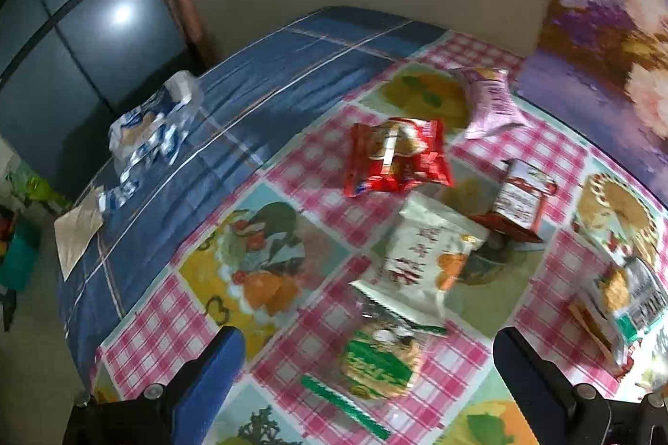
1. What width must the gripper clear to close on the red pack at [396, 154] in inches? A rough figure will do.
3 inches.
